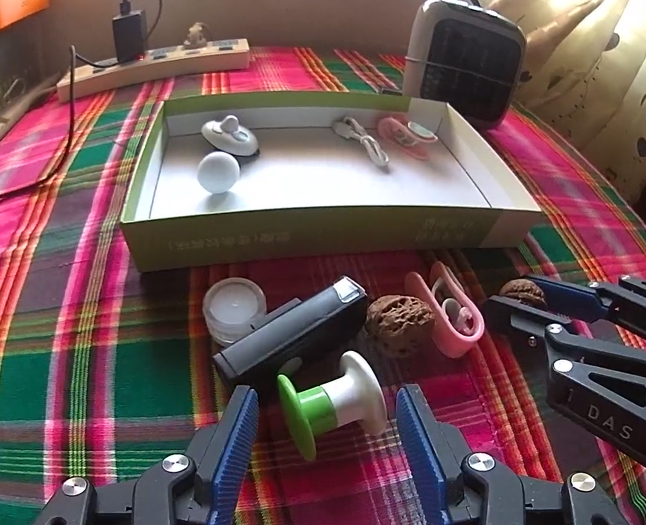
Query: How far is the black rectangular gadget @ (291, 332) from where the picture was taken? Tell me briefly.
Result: 12.8 cm, roughly.
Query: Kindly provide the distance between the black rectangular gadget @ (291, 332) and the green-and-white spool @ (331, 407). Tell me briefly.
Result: ~3.1 cm
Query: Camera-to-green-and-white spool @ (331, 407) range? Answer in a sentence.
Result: It's about 11.3 cm away.
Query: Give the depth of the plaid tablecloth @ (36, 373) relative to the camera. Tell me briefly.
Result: Somewhere near 12.5 cm.
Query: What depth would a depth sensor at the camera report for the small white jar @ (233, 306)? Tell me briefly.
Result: Around 14.3 cm.
